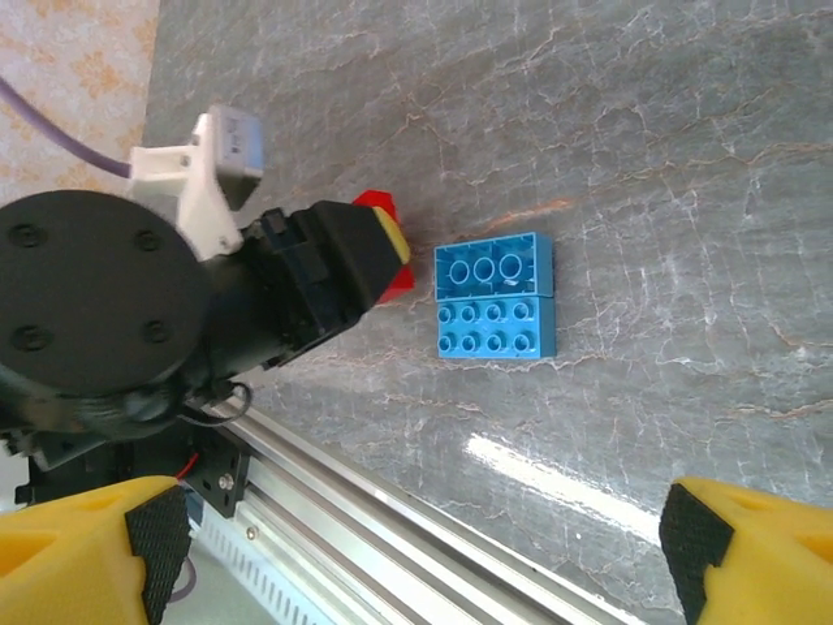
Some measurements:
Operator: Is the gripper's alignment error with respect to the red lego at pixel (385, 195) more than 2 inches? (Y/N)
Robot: N
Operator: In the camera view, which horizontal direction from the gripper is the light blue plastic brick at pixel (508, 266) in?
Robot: right
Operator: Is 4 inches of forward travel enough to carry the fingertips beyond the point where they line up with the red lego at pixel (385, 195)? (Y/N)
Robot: N
